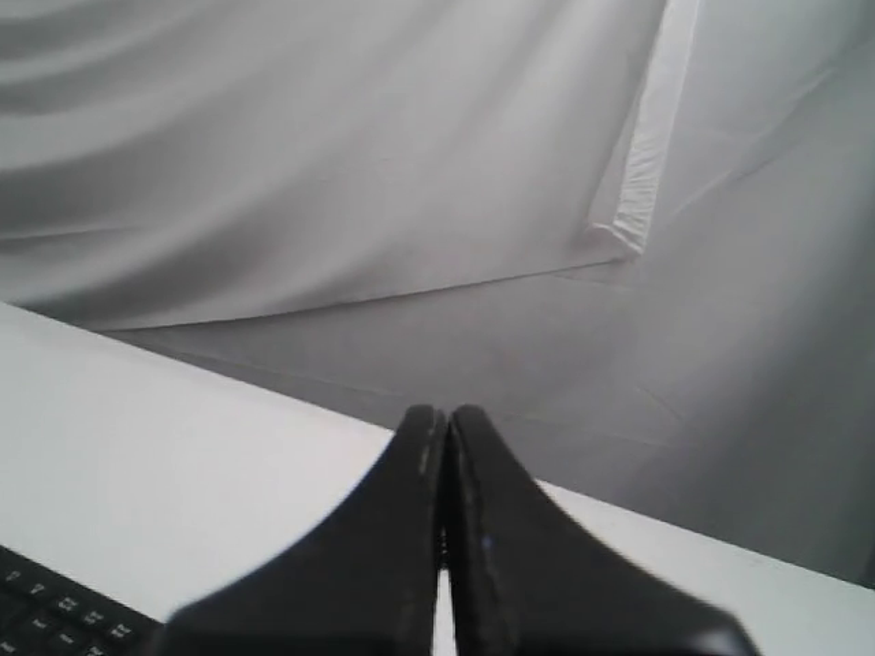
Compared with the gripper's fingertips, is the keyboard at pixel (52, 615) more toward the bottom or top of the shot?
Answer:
bottom
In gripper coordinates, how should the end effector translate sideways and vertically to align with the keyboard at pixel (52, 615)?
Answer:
left: 21.0 cm / down: 21.8 cm
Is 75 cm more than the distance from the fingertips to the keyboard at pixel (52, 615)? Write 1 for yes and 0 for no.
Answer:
1
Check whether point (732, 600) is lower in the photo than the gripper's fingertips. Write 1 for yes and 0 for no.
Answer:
1
